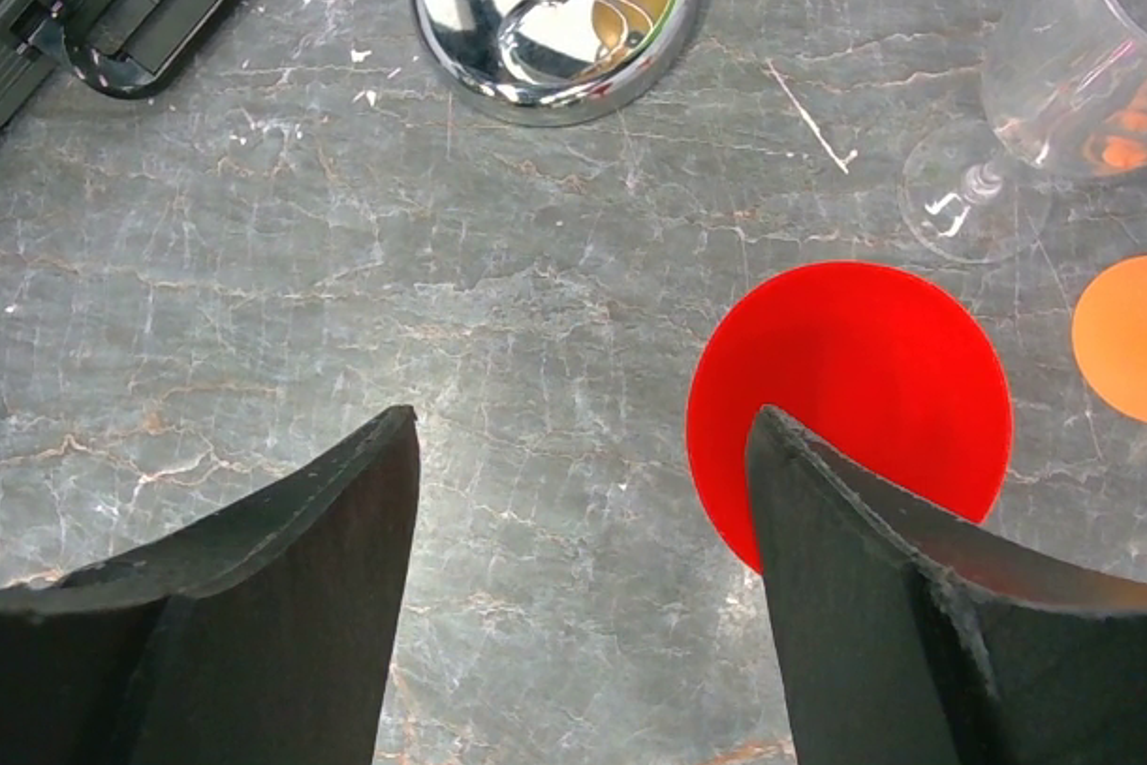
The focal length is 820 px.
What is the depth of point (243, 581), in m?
0.074
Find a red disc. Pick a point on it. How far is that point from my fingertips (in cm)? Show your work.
Where the fingertips would meet: pixel (581, 421), depth ≈ 15.0 cm
Red disc: pixel (850, 346), depth ≈ 21.8 cm
Ahead = object depth − fingertip depth = 21.8 − 15.0 = 6.8 cm
Right of the fingertips ≈ 7.1 cm
Down from the fingertips ≈ -1.2 cm
Total distance = √(ahead² + right² + down²) = √(6.8² + 7.1² + (-1.2)²) = 9.9 cm
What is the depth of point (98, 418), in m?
0.409
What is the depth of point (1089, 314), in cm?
35.7
